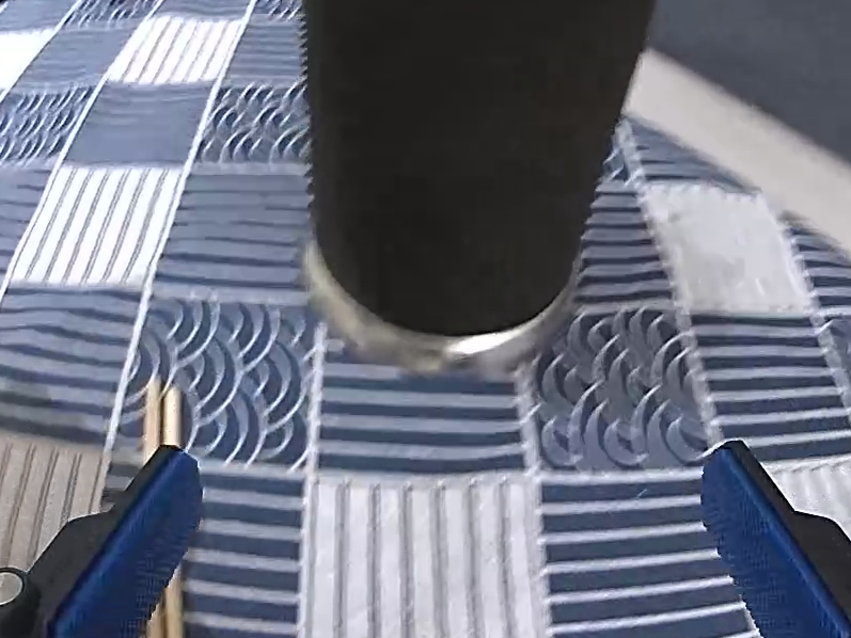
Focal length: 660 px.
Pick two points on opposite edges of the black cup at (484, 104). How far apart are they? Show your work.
Real size: about 9.1 cm
Edges: (307, 94), (619, 113)
Apparent size = sqrt((619 - 307)^2 + (113 - 94)^2) = 313 px
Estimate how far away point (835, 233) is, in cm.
31.6
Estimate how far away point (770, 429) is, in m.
0.232
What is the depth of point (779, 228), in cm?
30.5
